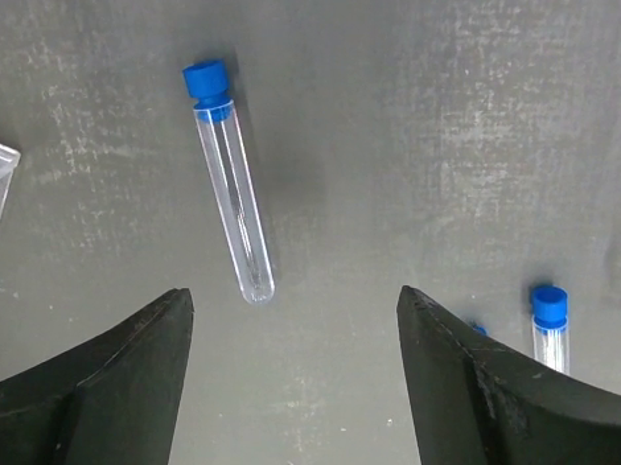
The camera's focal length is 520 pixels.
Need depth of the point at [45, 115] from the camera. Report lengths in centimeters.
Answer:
16.5 cm
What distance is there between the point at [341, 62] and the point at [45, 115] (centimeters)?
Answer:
9.8 cm
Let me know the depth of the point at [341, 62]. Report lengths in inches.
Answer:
6.5 in
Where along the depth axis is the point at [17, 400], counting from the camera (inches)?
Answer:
2.7 in
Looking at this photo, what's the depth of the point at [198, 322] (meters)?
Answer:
0.204 m
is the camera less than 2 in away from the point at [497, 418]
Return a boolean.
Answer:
False
